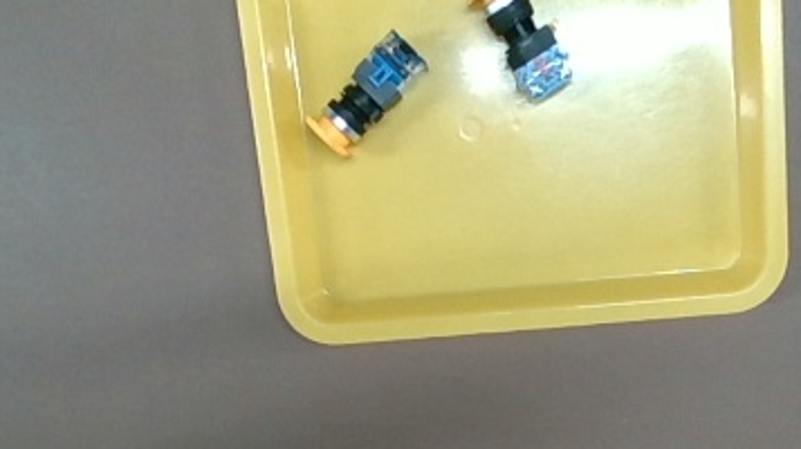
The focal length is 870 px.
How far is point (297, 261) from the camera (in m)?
0.572
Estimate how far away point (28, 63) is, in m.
0.578
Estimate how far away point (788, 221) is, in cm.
56.9
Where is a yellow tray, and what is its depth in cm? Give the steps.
Position in the image: (622, 200)
Edges: (257, 133), (782, 90)
Apparent size = √((782 - 257)² + (133 - 90)²) = 527 px
Real size ≈ 33.2 cm
Depth = focal length · real size / apparent size = 870 · 33.2 / 527 = 54.8 cm
